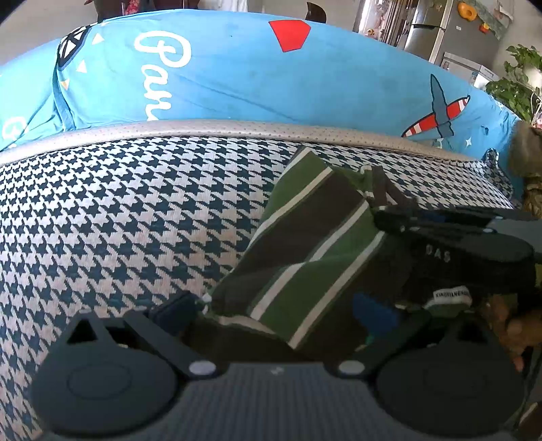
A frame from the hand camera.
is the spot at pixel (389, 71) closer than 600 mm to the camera Yes
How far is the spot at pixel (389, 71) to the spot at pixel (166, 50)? 333 mm
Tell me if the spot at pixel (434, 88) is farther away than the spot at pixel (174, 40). Yes
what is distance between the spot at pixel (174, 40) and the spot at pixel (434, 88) 431 mm
